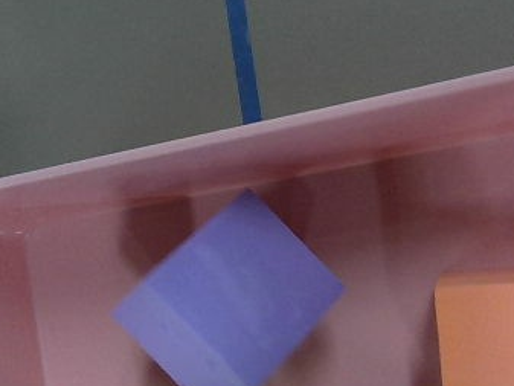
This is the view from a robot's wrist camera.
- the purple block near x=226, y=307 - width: 7.9 cm
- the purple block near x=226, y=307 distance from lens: 28.8 cm
